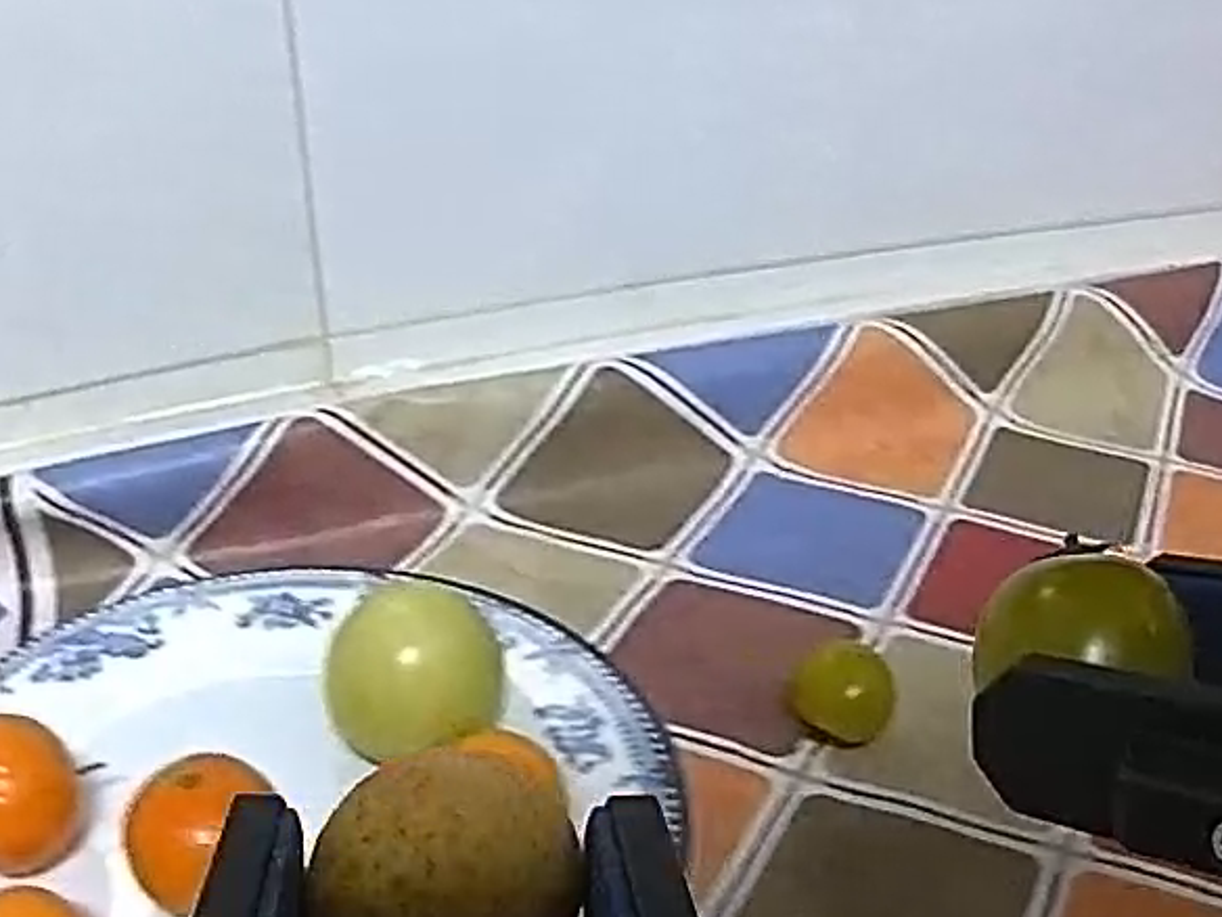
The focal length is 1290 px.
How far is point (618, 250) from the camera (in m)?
0.46
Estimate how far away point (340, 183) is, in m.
0.42
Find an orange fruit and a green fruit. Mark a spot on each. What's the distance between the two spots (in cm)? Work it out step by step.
Orange fruit: at (170, 825), depth ≈ 28.6 cm
Green fruit: at (415, 666), depth ≈ 32.7 cm
Gap across the image ≈ 6.5 cm
Depth gap = 32.7 - 28.6 = 4.1 cm
Total distance = sqrt(gap across the image^2 + depth gap^2) = sqrt(6.5^2 + 4.1^2) = 7.7 cm
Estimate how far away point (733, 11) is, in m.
0.43
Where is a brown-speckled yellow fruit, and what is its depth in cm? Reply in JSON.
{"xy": [450, 863], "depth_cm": 11.5}
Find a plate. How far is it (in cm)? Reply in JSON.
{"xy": [206, 666], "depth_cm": 37.8}
